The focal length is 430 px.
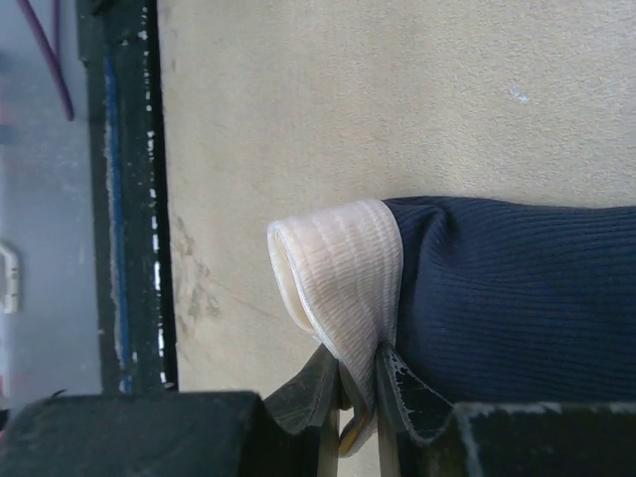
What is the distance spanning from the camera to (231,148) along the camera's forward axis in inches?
9.52

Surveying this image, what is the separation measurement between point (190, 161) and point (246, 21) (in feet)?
0.300

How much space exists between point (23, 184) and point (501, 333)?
0.620 meters

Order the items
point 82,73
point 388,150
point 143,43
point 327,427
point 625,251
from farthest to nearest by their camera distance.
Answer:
point 82,73 > point 143,43 > point 388,150 > point 625,251 > point 327,427

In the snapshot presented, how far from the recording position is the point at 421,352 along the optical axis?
136mm

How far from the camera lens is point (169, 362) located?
0.307 metres

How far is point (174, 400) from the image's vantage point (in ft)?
0.113

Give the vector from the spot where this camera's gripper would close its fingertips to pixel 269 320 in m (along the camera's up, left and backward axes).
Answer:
(-0.003, 0.038, -0.075)

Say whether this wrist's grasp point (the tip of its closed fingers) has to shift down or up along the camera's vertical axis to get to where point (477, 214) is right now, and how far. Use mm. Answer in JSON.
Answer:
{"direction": "up", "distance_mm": 45}

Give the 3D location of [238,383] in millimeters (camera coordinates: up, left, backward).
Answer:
(-80, 44, -244)

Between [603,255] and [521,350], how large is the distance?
34 millimetres

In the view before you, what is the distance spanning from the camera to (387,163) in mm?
162

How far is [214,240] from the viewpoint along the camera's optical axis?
0.258 meters

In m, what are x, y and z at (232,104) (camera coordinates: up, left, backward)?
(0.072, 0.046, -0.240)

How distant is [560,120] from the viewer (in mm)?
115

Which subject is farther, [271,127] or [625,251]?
[271,127]

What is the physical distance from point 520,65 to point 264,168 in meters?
0.130

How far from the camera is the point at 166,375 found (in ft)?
1.007

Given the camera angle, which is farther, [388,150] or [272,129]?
[272,129]

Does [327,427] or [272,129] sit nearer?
[327,427]

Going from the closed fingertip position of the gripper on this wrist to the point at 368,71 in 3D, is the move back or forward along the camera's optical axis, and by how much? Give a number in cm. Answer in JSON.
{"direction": "forward", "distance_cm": 2.2}

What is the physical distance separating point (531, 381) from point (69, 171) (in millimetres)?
446

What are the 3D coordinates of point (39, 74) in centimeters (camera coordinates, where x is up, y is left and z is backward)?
(18.0, 30.3, -50.7)

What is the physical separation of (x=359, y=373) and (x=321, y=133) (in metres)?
0.106

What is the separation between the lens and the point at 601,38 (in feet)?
0.350

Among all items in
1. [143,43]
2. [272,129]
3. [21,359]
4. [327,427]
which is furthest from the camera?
[21,359]

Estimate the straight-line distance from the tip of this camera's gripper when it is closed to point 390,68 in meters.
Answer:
0.103
